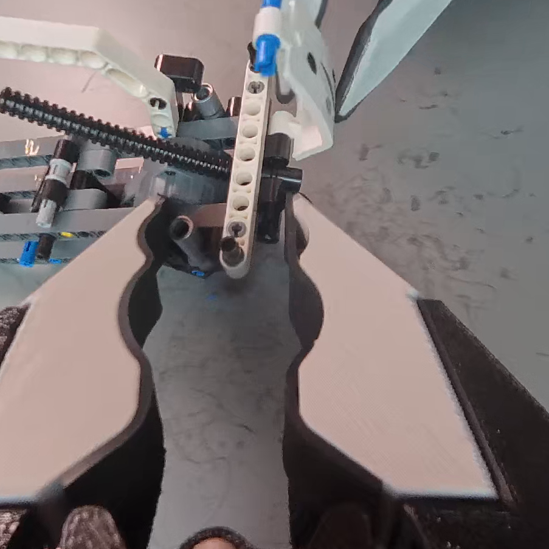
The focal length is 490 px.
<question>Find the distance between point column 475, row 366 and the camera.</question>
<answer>85 mm</answer>
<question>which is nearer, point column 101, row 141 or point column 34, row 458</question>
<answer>Point column 34, row 458</answer>
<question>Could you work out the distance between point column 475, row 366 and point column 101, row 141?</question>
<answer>112 mm</answer>
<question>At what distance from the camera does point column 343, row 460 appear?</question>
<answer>70 mm</answer>
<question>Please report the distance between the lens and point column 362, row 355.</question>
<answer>86 mm</answer>
